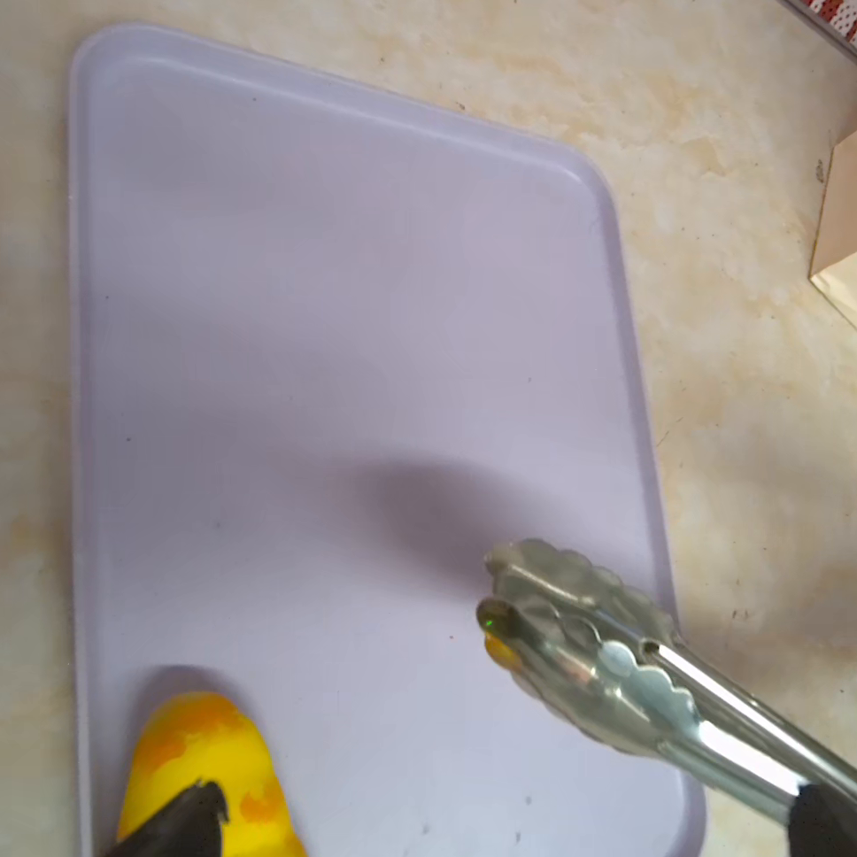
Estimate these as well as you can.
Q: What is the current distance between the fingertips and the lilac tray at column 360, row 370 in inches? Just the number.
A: 8.4
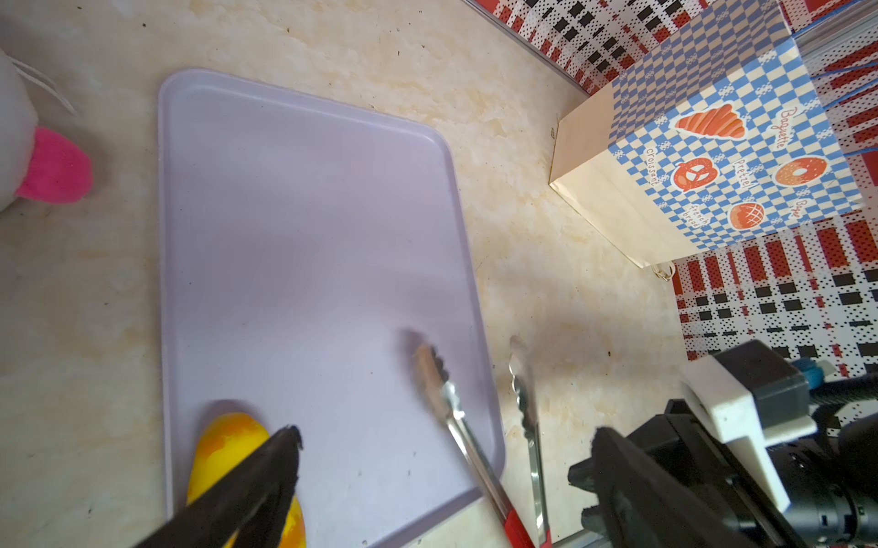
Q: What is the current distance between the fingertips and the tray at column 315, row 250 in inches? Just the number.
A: 8.8
